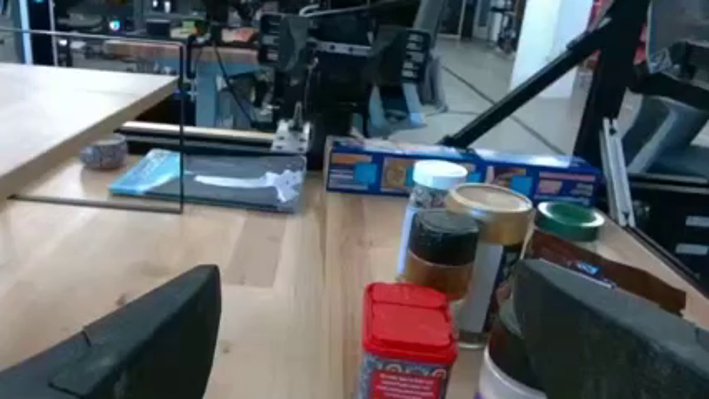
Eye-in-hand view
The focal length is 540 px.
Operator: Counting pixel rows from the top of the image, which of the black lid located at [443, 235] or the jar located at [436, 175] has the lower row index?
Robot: The jar.
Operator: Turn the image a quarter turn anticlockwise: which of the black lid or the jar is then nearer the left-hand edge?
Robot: The jar.
